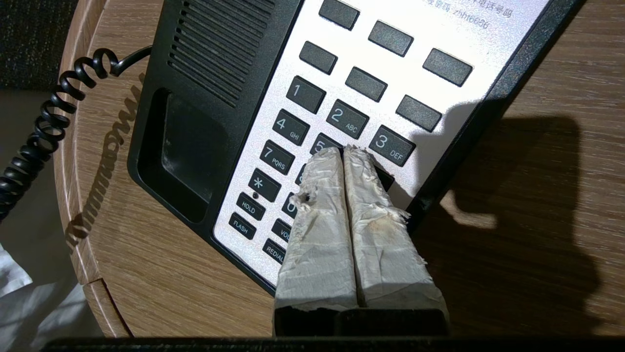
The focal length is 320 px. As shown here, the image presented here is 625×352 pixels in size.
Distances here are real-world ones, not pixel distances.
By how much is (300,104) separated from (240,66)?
1.32 inches

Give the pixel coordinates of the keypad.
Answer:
(313,121)

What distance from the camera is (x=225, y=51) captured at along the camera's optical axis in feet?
0.45

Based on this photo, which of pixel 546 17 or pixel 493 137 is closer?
pixel 546 17

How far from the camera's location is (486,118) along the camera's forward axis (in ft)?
0.33

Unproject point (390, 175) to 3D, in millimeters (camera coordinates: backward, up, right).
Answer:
(-117, 1, 29)

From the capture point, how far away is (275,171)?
0.448 feet

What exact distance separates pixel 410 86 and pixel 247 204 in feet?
0.28

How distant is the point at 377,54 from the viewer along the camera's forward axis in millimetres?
111

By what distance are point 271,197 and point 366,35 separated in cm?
7.6

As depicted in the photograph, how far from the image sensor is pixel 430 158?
0.11 meters

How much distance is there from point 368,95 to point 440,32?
0.03 metres

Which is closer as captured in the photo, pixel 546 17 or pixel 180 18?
pixel 546 17

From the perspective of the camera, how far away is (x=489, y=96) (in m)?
0.10

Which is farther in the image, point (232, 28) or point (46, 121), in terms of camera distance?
point (46, 121)

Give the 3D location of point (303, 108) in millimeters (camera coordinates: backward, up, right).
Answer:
(-125, 28, -3)

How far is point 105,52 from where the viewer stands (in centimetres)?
19.2

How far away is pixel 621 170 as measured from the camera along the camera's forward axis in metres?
0.11
